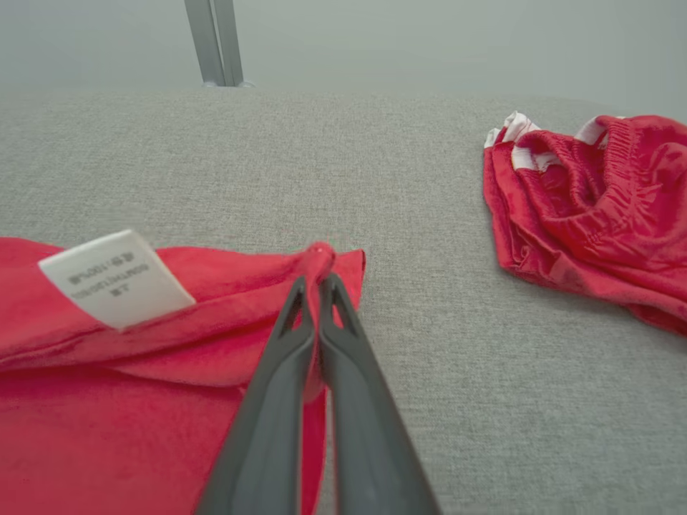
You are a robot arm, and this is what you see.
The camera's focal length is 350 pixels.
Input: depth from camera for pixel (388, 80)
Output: 620 mm
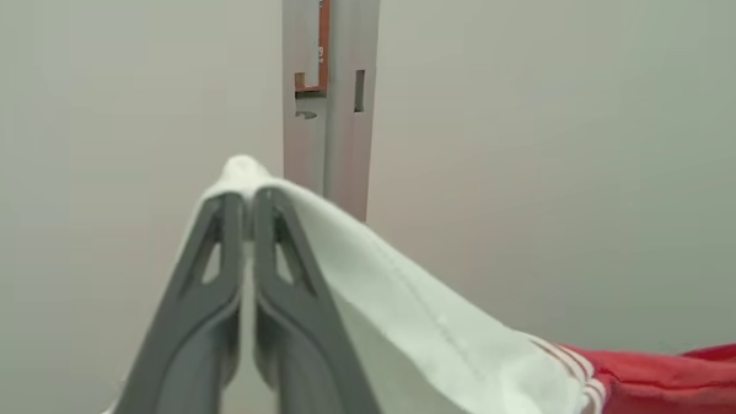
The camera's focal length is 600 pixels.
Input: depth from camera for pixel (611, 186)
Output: 633 mm
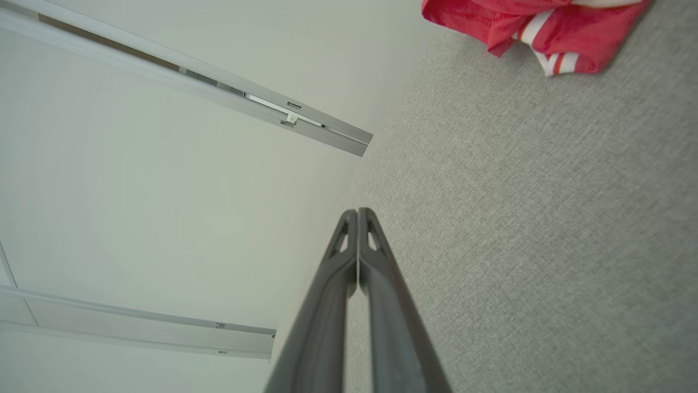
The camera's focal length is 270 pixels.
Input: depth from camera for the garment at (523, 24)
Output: 163 mm
